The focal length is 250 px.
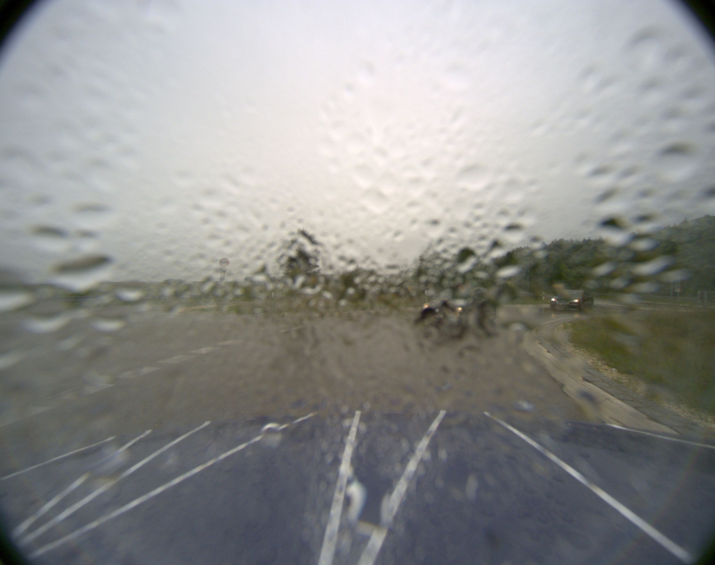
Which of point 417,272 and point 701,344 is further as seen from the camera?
point 417,272

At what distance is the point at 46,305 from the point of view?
1670cm

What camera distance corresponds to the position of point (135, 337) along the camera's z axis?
824 cm

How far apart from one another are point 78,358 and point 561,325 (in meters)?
14.2

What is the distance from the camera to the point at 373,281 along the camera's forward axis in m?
22.2

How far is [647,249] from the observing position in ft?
138

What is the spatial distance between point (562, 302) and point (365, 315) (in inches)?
570

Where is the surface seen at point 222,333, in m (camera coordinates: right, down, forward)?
(-4.74, 1.66, 8.74)

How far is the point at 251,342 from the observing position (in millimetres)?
7375

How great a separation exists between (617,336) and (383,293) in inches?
589

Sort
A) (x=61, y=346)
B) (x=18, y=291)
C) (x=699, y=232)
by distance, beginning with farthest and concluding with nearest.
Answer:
(x=699, y=232)
(x=18, y=291)
(x=61, y=346)

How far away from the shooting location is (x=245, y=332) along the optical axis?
8.85m

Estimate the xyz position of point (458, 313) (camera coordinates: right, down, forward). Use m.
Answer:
(3.58, 1.03, 9.06)

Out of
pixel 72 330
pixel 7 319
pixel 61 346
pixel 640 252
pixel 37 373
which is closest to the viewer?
pixel 37 373

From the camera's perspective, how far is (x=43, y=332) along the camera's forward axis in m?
9.51

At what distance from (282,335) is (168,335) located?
3.84m

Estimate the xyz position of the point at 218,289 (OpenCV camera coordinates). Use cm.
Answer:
(-1587, 46, 2843)

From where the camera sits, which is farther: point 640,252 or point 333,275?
point 640,252

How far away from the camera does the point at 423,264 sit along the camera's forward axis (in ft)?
83.0

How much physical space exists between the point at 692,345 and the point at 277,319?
13517 millimetres

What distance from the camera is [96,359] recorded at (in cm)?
587

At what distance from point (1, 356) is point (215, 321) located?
588cm
